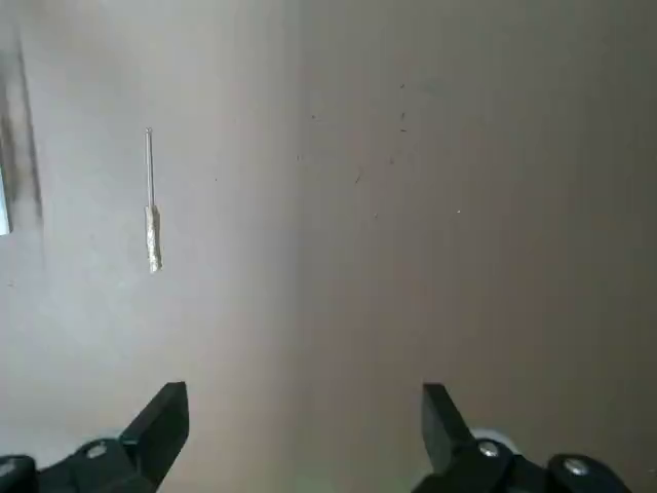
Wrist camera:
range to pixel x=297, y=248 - 55.9 cm
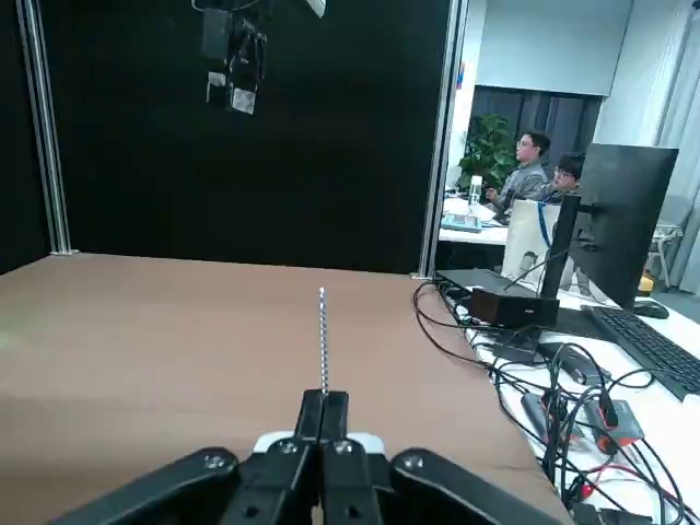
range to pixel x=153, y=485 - 9.4 cm
